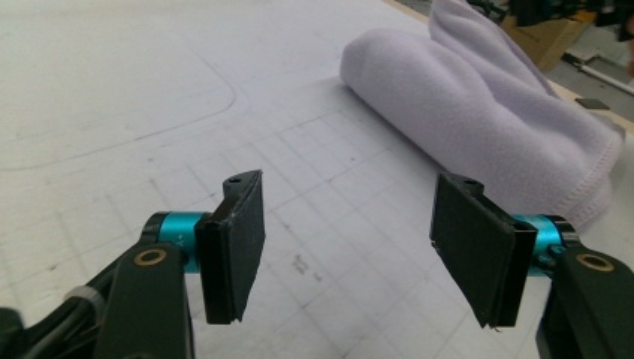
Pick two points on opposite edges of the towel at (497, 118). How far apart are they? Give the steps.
Physical size: about 17.3 cm
Edge pixels: (388, 28), (605, 207)
Size in the image = sqrt((605 - 388)^2 + (207 - 28)^2) = 281 px
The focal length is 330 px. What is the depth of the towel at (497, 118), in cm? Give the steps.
Distance from the camera = focal length * physical size / size in the image = 330 * 17.3 / 281 = 20.3 cm
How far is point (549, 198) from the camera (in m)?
0.169
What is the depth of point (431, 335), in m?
0.136
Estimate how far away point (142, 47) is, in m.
0.245
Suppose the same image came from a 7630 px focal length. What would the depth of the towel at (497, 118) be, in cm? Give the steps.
Distance from the camera = focal length * physical size / size in the image = 7630 * 17.3 / 281 = 469.7 cm
